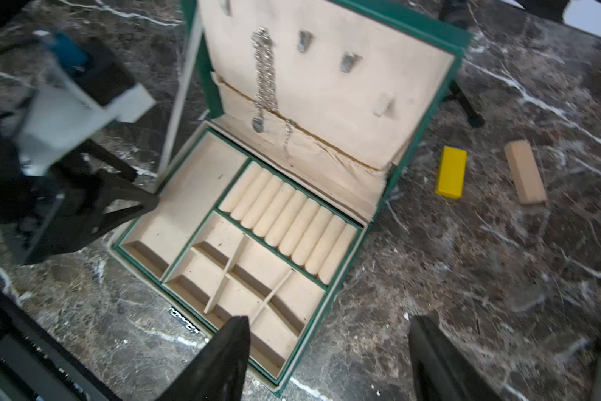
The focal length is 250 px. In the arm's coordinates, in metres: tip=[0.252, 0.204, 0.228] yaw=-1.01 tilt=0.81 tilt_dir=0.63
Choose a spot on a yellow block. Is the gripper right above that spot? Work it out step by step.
Yellow block: pixel (452, 171)
Going straight down, the gripper lands at: (337, 297)
Error right in the picture ≈ 0.146 m
Error up in the picture ≈ 0.139 m
Picture right, in the arm's axes = (cos(yaw), sin(yaw)) = (cos(-1.01), sin(-1.01)) = (0.532, -0.847)
Picture up, in the arm's axes = (-sin(yaw), cos(yaw)) = (0.847, 0.532)
Move = error right * picture right + error up * picture up = 0.146 * (0.532, -0.847) + 0.139 * (0.847, 0.532) = (0.195, -0.050) m
Target = tip + move = (0.252, 0.204) + (0.195, -0.050) = (0.447, 0.154) m
Distance to move = sqrt(0.195^2 + (-0.050)^2) = 0.201 m
Lined up (within 0.02 m)? 0.201 >= 0.02, so no
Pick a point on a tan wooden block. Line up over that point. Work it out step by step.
Tan wooden block: pixel (523, 176)
Going straight down, the gripper lands at: (337, 297)
Error right in the picture ≈ 0.234 m
Error up in the picture ≈ 0.133 m
Picture right, in the arm's axes = (cos(yaw), sin(yaw)) = (cos(-1.01), sin(-1.01)) = (0.532, -0.847)
Picture up, in the arm's axes = (-sin(yaw), cos(yaw)) = (0.847, 0.532)
Move = error right * picture right + error up * picture up = 0.234 * (0.532, -0.847) + 0.133 * (0.847, 0.532) = (0.237, -0.127) m
Target = tip + move = (0.252, 0.204) + (0.237, -0.127) = (0.489, 0.077) m
Distance to move = sqrt(0.237^2 + (-0.127)^2) = 0.269 m
Lined up before the move (within 0.02 m)? 0.269 >= 0.02, so no
